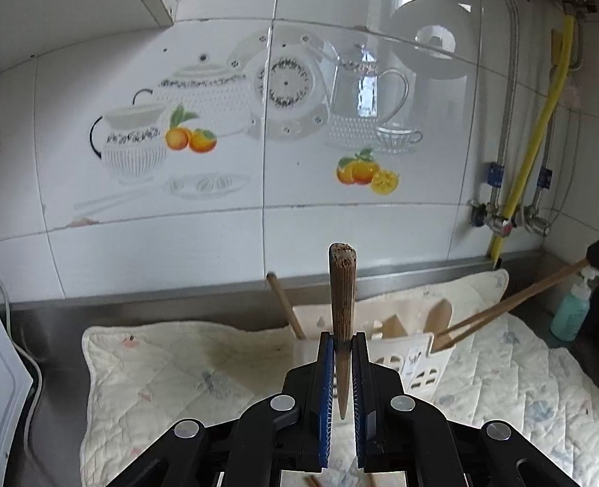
Of the two, the point at column 528, row 213 and the quilt at column 165, row 371, which is closest to the camera?
Going with the quilt at column 165, row 371.

How much further from the camera does the point at column 349, row 192 appear to be than the holder at column 417, row 356?
Estimated 5.0 inches.

Range to the point at column 304, row 379?
3.6 inches.

Estimate the distance between the camera and the point at column 241, row 203.
The depth is 15.9 inches.

Guess how far the point at column 293, row 78 is from the lens.
Depth: 13.9 inches.

